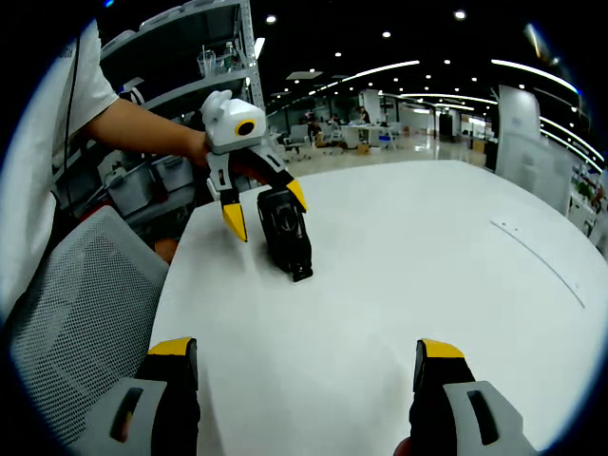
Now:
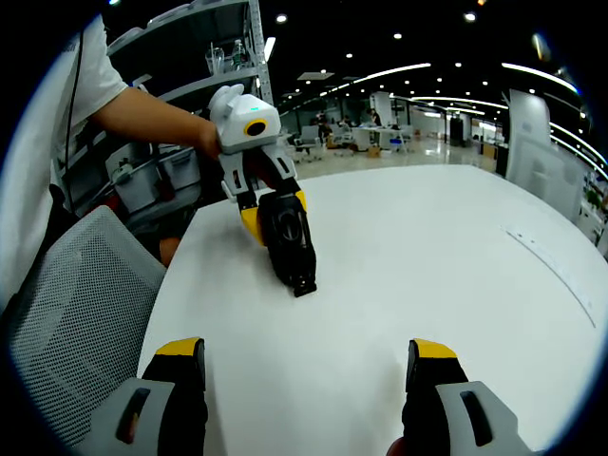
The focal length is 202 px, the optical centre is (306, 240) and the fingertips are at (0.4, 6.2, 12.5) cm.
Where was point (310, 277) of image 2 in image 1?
[306, 264]
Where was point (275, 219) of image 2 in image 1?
[274, 213]
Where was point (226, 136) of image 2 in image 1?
[217, 136]
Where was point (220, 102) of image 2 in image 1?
[212, 105]
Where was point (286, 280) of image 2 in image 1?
[285, 267]
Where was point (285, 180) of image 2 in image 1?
[279, 174]
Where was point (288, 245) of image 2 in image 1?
[285, 235]
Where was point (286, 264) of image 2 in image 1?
[285, 253]
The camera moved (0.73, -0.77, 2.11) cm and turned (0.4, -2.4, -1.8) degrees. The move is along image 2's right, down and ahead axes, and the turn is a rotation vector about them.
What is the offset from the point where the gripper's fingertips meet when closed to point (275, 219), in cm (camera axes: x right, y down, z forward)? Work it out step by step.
In image 1: (274, 213)
Lens distortion: small
Without the rotation = (274, 213) rotated by (-0.4, 2.4, 1.8) degrees = (283, 214)
Shift in x = 283 − 275 = 8 px, too small to triangulate
Depth by eye ≈ 20.3 cm
Right of the camera = (x − centre x) × depth / focal length = (275 − 306) × 20.3 / 202 = -3.1 cm
Down from the camera = (y − centre y) × depth / focal length = (219 − 240) × 20.3 / 202 = -2.1 cm
Offset = (right, down, depth) − fingertips = (-3.1, -2.1, 20.3) − (0.4, 6.2, 12.5) = (-3.5, -8.3, 7.8) cm
Would the fingertips close on that exact spot? no
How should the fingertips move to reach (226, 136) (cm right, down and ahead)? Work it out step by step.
In image 1: (217, 136)
Lens distortion: too large to triangulate
Depth by eye ≈ 19.8 cm
Right of the camera ≈ -9.3 cm
Down from the camera ≈ -12.1 cm
Offset = (right, down, depth) − fingertips = (-9.3, -12.1, 19.8) − (0.4, 6.2, 12.5) = (-9.7, -18.3, 7.3) cm
Would the fingertips close on that exact spot? no
